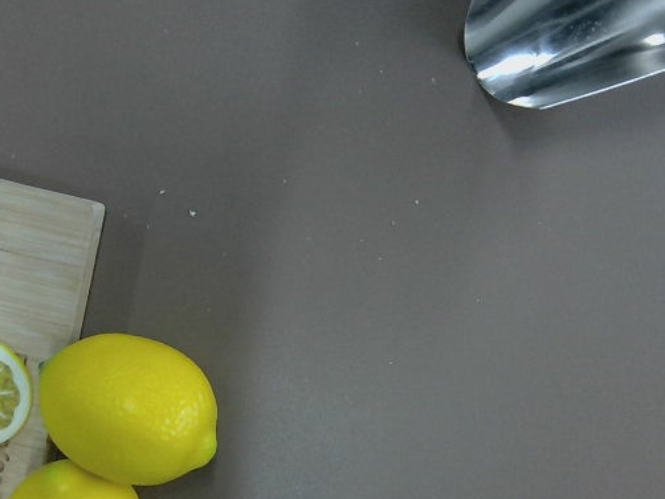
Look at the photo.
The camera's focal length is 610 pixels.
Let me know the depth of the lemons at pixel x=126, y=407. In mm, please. 265 millimetres
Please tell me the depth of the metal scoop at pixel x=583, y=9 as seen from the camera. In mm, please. 299 millimetres
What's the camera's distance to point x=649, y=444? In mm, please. 338 millimetres
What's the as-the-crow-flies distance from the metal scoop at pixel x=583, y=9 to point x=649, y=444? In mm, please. 230 millimetres
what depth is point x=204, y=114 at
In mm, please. 321 millimetres
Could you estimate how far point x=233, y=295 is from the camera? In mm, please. 327 millimetres
